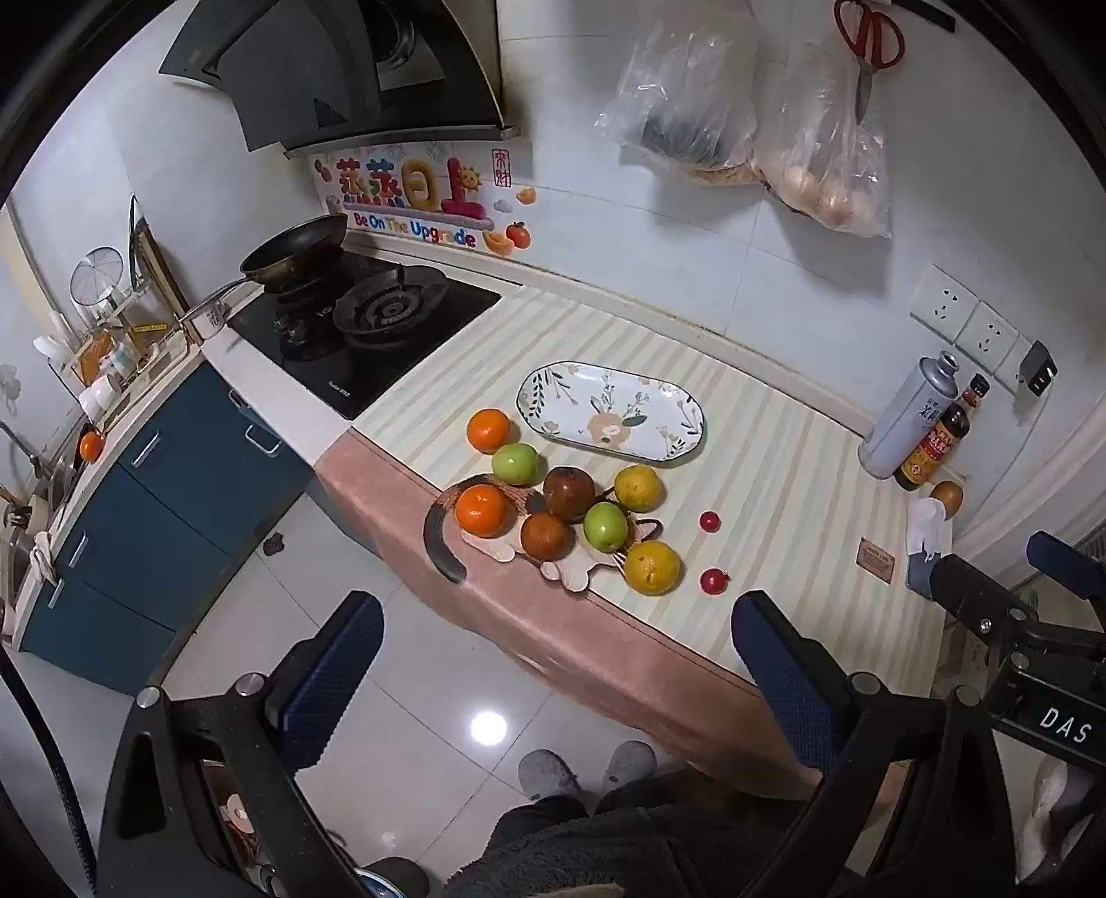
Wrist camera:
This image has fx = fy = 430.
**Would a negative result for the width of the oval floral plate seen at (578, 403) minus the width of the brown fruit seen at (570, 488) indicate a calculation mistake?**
yes

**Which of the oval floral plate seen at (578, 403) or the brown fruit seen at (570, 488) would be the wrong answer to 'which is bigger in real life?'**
the brown fruit

